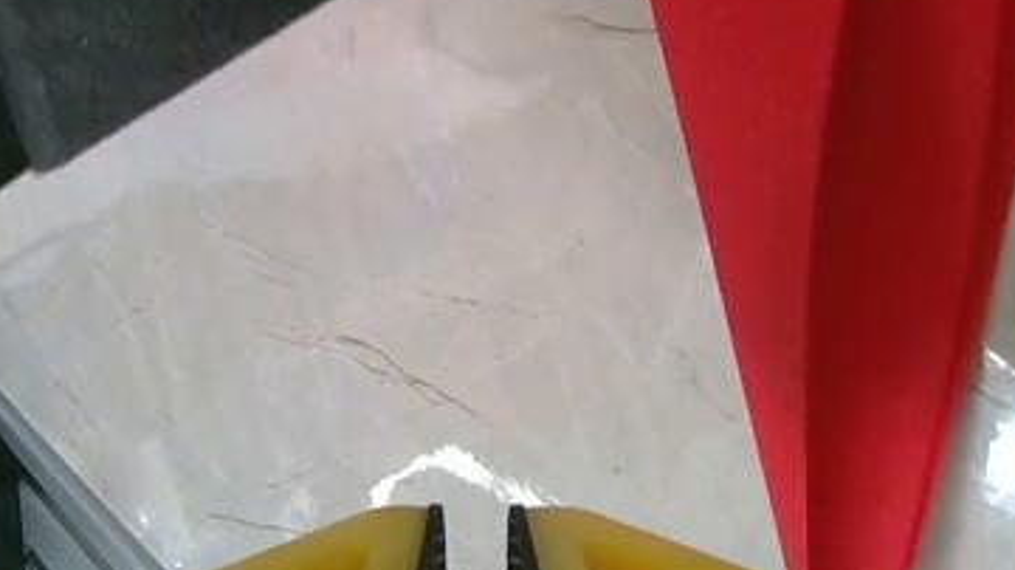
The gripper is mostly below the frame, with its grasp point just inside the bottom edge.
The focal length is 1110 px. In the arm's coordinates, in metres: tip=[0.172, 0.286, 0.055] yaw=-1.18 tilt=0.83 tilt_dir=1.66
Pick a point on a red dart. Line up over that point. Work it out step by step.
Red dart: pixel (866, 167)
Where the gripper would land: (768, 389)
Gap right in the picture ≈ 0.010 m
Gap up in the picture ≈ 0.027 m
Picture right, in the arm's axes = (cos(yaw), sin(yaw)) = (cos(-1.18), sin(-1.18)) = (0.381, -0.925)
Picture up, in the arm's axes = (-sin(yaw), cos(yaw)) = (0.925, 0.381)
Move = gap right × picture right + gap up × picture up = 0.010 × (0.381, -0.925) + 0.027 × (0.925, 0.381) = (0.029, 0.001) m
New position = tip + move = (0.172, 0.286) + (0.029, 0.001) = (0.201, 0.287) m
Distance to move = √(0.029² + 0.001²) = 0.029 m
Lined up already (within 0.02 m)? 0.029 ≥ 0.02, so no
